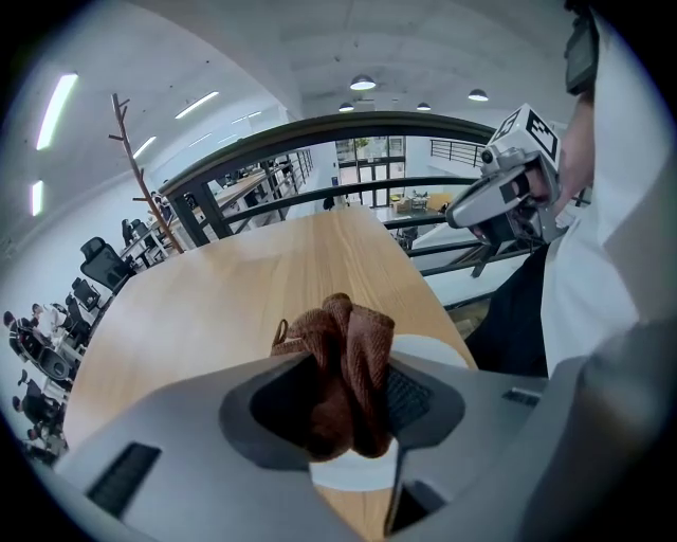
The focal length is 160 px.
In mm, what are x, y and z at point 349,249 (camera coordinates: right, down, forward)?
(21, -42, 303)

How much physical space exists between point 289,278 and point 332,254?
0.092 metres

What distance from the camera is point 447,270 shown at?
88.3 centimetres

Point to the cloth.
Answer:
(344,344)

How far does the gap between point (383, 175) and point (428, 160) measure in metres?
1.769

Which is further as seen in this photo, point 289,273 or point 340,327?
point 289,273

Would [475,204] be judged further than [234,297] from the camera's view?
No

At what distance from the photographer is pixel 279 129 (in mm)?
347

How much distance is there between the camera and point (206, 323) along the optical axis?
21.4 centimetres

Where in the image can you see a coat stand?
[131, 159]

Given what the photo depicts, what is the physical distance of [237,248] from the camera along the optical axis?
1.265 ft

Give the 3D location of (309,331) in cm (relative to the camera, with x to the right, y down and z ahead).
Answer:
(-1.9, 3.9, 9.8)

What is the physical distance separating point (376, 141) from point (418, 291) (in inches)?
255.08

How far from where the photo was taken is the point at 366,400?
8.2 cm

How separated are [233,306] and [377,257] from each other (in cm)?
26.0

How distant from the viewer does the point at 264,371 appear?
7.1cm

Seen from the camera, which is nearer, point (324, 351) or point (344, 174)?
point (324, 351)

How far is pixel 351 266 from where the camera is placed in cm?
26.7

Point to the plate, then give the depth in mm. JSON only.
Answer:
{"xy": [432, 350], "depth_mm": 135}

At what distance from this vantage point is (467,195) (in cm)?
14.5
